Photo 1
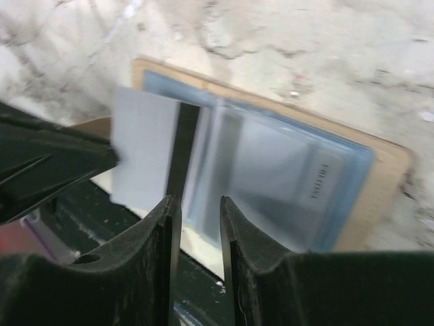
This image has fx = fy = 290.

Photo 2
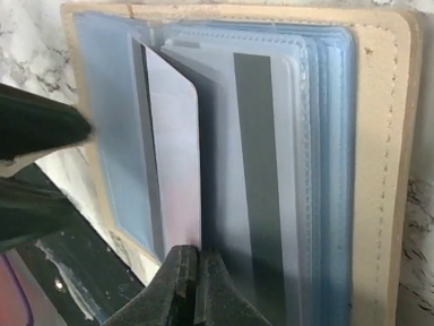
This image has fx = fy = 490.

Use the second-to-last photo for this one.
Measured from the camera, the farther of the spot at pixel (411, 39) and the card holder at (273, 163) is the card holder at (273, 163).
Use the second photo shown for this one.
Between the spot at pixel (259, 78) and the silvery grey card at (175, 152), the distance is 5 cm.
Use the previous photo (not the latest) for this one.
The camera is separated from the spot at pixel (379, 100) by 12 cm.
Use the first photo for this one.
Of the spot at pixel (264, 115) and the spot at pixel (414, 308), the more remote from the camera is the spot at pixel (264, 115).
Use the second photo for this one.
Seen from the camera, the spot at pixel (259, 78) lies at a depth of 11 cm.
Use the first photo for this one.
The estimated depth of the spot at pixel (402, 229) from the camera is 13 cm.
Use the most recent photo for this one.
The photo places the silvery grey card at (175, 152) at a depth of 15 cm.
